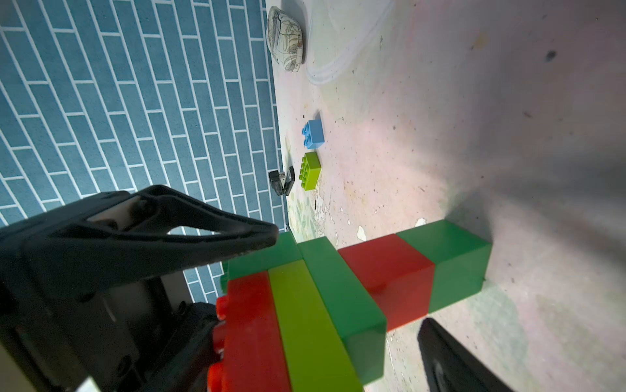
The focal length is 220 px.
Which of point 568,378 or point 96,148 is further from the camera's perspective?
point 96,148

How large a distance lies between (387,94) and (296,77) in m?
0.280

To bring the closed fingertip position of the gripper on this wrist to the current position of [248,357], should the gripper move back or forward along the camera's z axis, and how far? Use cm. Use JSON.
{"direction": "back", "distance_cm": 2.6}

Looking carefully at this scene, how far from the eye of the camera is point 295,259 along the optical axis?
111 mm

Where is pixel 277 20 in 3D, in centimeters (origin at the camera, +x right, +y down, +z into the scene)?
(-6.1, -26.6, 34.4)

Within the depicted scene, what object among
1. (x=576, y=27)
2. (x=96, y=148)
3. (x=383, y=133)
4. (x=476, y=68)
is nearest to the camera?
(x=576, y=27)

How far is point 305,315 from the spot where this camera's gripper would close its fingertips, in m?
0.018

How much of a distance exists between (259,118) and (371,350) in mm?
699

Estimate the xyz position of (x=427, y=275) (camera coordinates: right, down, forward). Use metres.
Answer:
(0.054, 0.033, 0.107)

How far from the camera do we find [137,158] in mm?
612

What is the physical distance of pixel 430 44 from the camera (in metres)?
0.135

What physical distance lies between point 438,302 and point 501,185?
6.4 centimetres

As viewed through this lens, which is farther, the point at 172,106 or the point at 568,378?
the point at 172,106

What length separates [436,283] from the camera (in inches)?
4.40

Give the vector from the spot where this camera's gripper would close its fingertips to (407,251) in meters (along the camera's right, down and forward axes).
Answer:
(0.048, -0.027, 0.022)

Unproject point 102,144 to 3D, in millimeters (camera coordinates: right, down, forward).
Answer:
(-561, -141, 577)

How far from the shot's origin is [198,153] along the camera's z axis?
0.661 m

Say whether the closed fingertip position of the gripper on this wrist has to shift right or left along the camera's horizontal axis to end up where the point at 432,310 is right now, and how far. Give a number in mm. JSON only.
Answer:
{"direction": "right", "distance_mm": 61}

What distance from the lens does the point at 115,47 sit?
1.718 feet

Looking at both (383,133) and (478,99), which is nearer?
(478,99)

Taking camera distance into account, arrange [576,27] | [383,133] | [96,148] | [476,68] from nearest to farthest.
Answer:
[576,27], [476,68], [383,133], [96,148]

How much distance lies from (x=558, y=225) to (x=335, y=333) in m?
0.102

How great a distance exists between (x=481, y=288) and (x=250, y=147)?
2.251ft

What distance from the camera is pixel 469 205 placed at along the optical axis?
12.8cm

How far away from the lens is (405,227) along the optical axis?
0.185 meters

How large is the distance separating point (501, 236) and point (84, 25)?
0.824 m

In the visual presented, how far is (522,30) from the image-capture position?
0.094 metres
